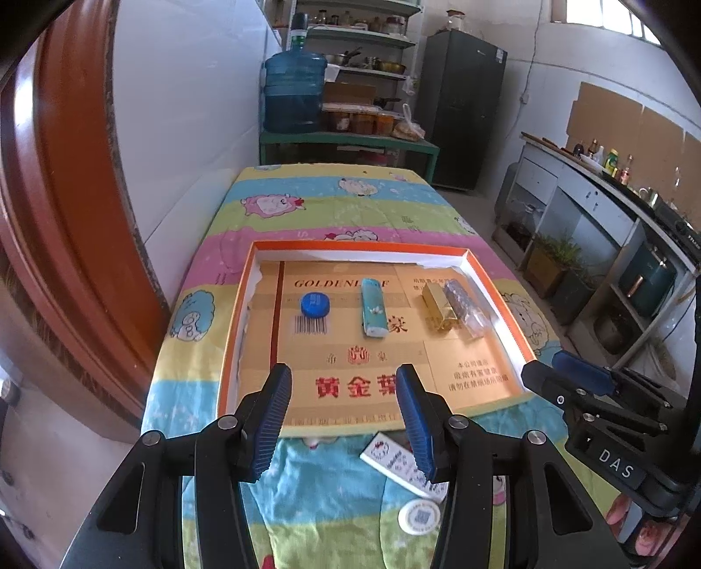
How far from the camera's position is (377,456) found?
0.589 ft

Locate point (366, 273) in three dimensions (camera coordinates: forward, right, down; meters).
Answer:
(0.344, 0.028, -0.033)

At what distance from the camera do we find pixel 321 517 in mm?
148

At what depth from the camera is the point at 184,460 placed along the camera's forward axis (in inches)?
2.40

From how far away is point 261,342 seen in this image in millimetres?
249

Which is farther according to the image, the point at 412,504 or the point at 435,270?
the point at 435,270

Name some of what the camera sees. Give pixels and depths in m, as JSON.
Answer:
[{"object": "white card", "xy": [392, 460], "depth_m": 0.178}, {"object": "white disc", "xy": [421, 517], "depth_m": 0.143}, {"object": "cartoon-print cloth", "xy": [333, 201], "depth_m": 0.497}, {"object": "orange-rimmed tray", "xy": [237, 315], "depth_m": 0.243}]

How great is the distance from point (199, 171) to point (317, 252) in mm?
262

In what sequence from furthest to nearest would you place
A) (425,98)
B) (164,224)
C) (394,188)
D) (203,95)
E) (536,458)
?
(425,98)
(394,188)
(203,95)
(164,224)
(536,458)

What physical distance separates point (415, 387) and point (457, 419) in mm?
24

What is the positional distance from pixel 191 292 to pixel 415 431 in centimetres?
30.3

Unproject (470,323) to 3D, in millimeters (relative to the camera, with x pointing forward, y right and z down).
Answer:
(284, 143, 28)

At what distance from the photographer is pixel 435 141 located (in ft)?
6.011

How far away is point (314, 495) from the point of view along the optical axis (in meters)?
0.161

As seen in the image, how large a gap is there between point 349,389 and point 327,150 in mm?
1864

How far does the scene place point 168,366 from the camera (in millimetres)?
218

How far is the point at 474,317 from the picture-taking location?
279mm

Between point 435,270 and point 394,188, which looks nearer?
point 435,270
